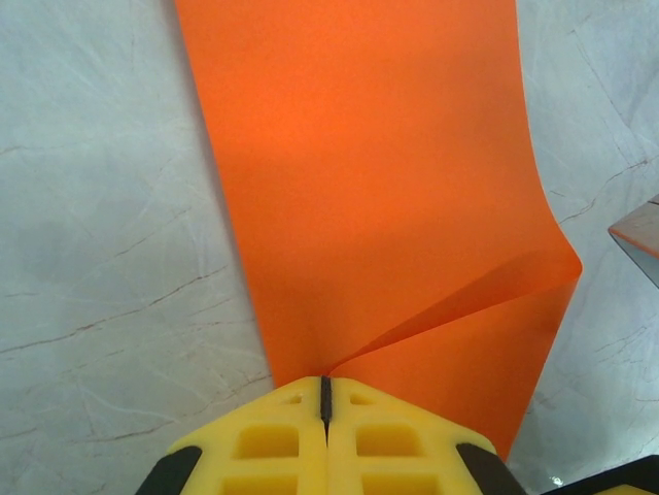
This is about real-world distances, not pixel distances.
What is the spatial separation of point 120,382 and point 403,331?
0.217ft

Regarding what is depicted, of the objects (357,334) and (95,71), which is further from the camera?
(357,334)

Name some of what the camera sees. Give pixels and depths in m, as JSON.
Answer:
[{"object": "paper", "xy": [381, 186], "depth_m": 0.102}]

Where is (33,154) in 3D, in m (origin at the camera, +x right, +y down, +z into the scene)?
(-0.053, -0.017, 0.073)

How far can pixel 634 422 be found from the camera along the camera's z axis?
0.15m

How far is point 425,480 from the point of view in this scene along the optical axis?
5.8 centimetres

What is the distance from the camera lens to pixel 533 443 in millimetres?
127

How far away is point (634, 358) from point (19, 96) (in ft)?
0.66

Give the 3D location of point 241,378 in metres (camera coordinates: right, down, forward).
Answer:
(-0.018, 0.028, 0.089)

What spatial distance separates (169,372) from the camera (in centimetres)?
8.2

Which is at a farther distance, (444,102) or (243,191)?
(444,102)

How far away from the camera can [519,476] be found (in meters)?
0.12

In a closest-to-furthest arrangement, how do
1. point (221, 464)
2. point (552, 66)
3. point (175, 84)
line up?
point (221, 464)
point (175, 84)
point (552, 66)

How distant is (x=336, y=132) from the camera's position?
0.318 ft

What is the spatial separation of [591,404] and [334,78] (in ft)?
0.45

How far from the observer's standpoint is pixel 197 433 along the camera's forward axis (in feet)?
0.22

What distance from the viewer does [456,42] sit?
0.368 ft

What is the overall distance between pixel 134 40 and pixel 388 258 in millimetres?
74
